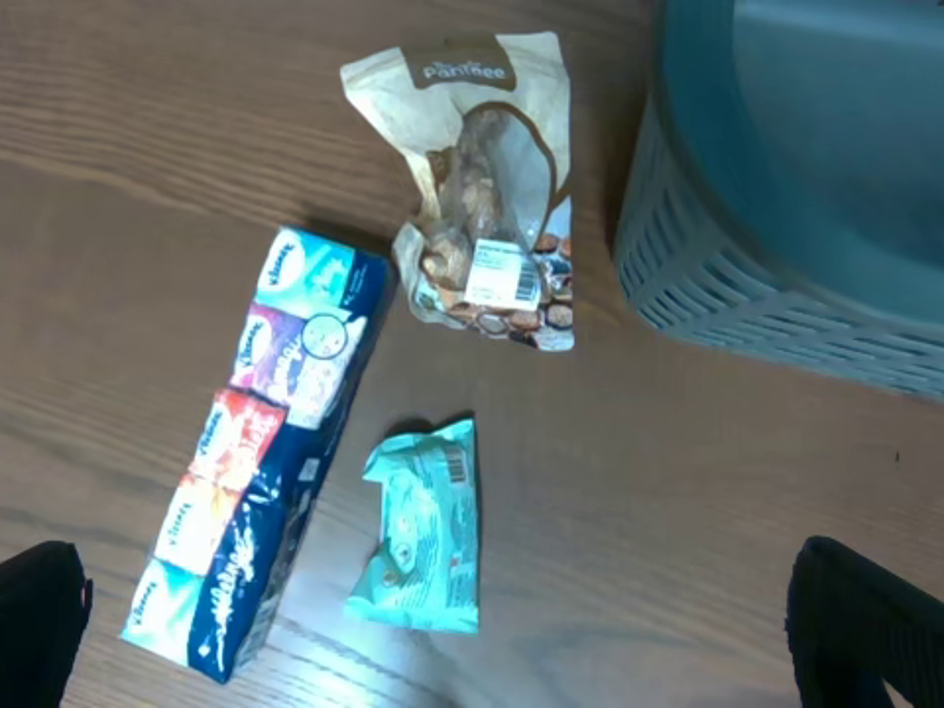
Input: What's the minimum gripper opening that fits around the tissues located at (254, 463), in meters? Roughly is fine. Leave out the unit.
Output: 0.08
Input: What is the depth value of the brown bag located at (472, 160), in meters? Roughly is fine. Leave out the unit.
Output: 0.40
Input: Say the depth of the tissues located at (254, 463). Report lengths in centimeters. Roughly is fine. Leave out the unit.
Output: 37
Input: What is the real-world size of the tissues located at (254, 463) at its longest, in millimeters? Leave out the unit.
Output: 263
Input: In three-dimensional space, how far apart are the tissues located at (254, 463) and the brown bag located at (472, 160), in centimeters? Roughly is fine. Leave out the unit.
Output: 23
